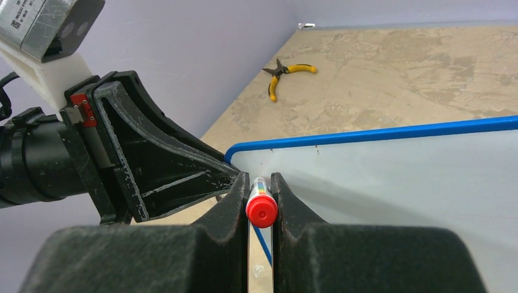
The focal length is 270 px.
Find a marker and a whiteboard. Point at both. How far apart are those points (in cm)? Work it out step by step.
Marker: pixel (261, 210), depth ≈ 8.9 cm
Whiteboard: pixel (423, 175), depth ≈ 14.9 cm
Gap across the image ≈ 9.1 cm
Depth gap = 14.9 - 8.9 = 6.0 cm
Distance = √(gap across the image² + depth gap²) = √(9.1² + 6.0²) = 10.9 cm
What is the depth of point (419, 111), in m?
0.39
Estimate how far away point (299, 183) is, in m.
0.19
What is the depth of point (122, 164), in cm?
17.2
